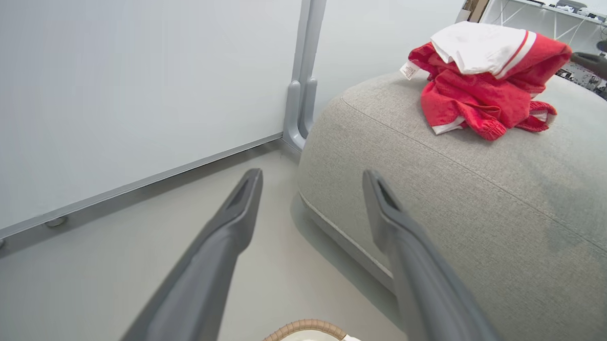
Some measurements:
extra depth of pixel (x=339, y=81) over the clothing near (x=479, y=84) (metres):
0.50
measured distance pixel (x=92, y=240) to the seat near (x=489, y=192) (metres):
0.68
viewer distance to the metal post near (x=305, y=65) (metres):
0.67
closest between the seat near (x=489, y=192) and pixel (x=133, y=235):
seat near (x=489, y=192)
farther from viewpoint pixel (x=132, y=157) vs pixel (x=211, y=143):
pixel (x=211, y=143)
viewer distance to pixel (x=92, y=240) (metres):
0.48
Euclidean distance the metal post near (x=305, y=65) to pixel (x=64, y=165) (metres):
0.56
distance camera to pixel (x=64, y=165) (metres):
0.41
